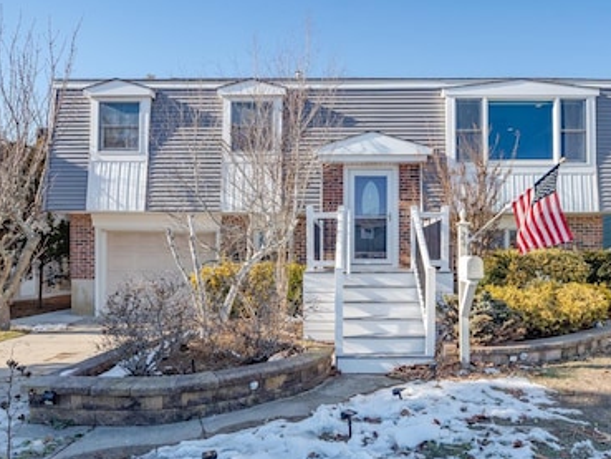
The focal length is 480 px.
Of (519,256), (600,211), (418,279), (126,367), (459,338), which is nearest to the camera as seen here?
(126,367)

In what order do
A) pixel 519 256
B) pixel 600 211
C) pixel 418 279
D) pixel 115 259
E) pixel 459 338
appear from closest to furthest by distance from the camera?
pixel 459 338
pixel 418 279
pixel 519 256
pixel 600 211
pixel 115 259

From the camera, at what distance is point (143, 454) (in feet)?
11.2

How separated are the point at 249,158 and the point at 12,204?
4.22 m

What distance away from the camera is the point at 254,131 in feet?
28.1

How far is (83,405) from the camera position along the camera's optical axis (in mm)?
4190

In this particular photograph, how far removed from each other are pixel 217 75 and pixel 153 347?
734cm

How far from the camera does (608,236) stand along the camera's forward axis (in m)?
16.2

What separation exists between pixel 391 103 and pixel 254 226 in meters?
5.45

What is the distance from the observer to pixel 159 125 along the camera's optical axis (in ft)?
38.2

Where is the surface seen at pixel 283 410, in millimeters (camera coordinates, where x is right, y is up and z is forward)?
(-192, -1669, 4322)

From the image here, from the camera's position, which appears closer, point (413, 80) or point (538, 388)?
point (538, 388)

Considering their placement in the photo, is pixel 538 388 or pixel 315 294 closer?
pixel 538 388

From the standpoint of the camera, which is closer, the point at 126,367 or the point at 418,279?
the point at 126,367

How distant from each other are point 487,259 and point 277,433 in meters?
6.28

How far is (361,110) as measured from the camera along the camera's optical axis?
1136cm

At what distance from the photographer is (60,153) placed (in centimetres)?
1193

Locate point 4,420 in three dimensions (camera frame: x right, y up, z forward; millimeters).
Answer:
(-2600, -1663, 4279)

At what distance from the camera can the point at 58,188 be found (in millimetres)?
11659

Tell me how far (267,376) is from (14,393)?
2682mm

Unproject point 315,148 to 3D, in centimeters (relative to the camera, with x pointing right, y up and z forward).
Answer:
(23, 162, 978)

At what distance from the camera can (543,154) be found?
10655mm

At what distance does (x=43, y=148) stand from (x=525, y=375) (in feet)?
29.6
